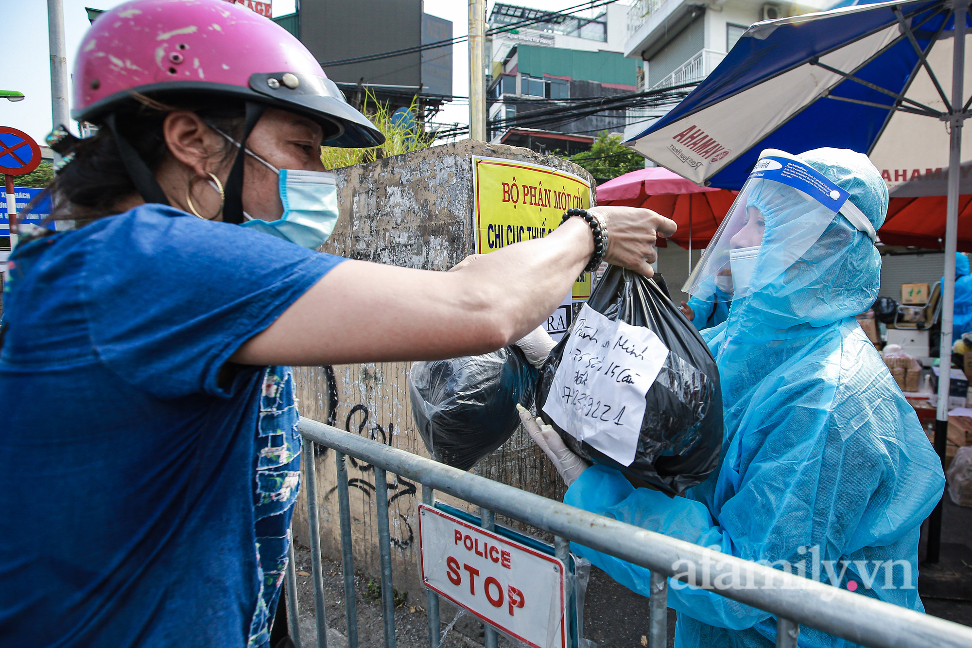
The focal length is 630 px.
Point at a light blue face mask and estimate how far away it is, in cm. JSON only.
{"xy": [299, 205], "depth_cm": 63.2}
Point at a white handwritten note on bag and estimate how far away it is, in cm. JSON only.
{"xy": [605, 383], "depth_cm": 73.3}
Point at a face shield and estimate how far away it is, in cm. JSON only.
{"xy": [770, 227], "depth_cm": 99.8}
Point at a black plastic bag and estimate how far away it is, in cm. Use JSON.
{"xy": [667, 398], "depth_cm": 71.3}
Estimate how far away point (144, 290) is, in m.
0.45
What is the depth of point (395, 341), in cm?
49.5
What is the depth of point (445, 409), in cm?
88.7
